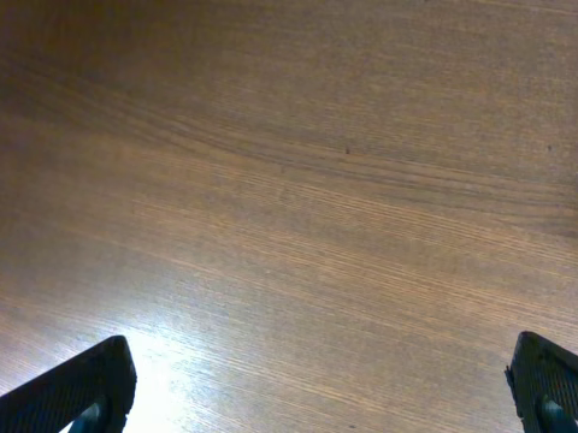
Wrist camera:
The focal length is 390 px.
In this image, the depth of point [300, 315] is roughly 332 millimeters.
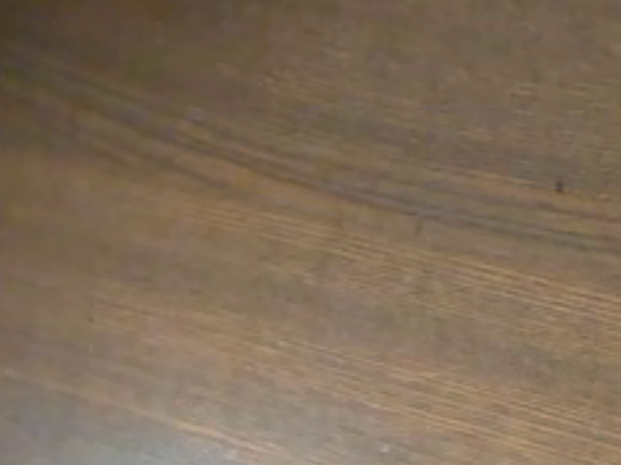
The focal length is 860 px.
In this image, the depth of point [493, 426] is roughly 318 millimeters.
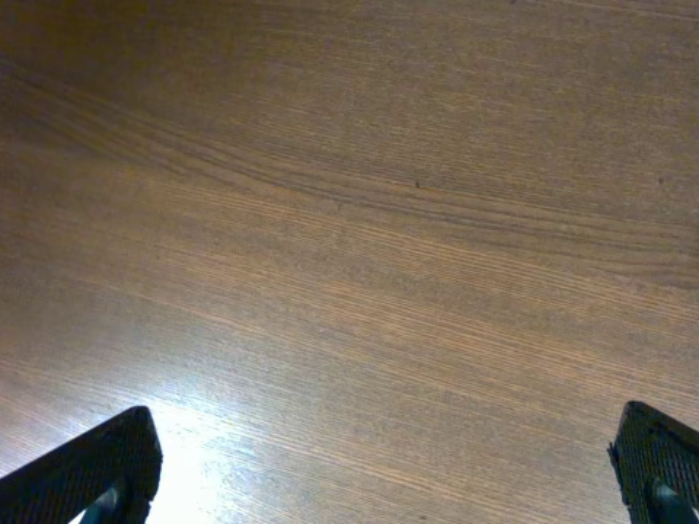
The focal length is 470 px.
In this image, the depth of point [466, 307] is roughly 314 millimeters.
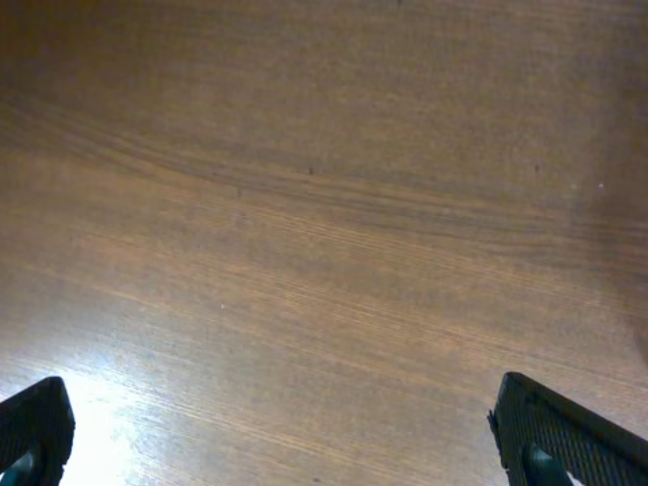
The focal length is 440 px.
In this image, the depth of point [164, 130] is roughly 351 millimeters.
